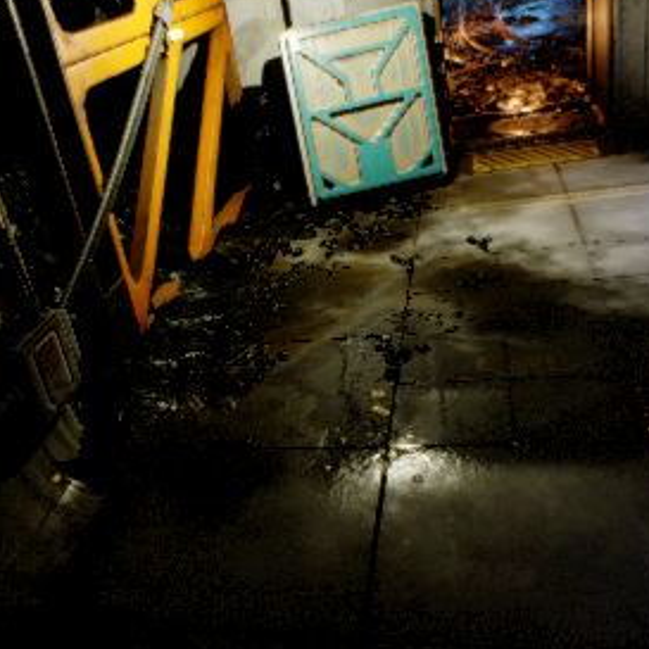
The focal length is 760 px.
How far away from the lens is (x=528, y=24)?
1836 cm

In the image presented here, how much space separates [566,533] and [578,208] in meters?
4.78

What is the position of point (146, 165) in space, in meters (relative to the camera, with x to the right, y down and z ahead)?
(-1.70, -1.49, 7.01)

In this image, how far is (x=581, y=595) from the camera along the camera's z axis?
3626 millimetres

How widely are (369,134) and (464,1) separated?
18.1 meters

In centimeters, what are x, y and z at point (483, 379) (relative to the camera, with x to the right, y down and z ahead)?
(106, 38, 540)

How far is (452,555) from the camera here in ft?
12.9

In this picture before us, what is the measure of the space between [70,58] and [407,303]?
3.36 meters

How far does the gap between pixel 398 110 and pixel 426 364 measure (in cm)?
427

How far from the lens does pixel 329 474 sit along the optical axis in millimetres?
4668

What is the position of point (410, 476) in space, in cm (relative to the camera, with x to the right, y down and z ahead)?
(48, 90, 455)

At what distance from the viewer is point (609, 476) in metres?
4.34

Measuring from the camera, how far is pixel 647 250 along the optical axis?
22.5 ft

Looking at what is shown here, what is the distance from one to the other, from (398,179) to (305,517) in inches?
220

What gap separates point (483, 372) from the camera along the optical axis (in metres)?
5.49

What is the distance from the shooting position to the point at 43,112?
5.03 metres

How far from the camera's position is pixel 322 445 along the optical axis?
494cm
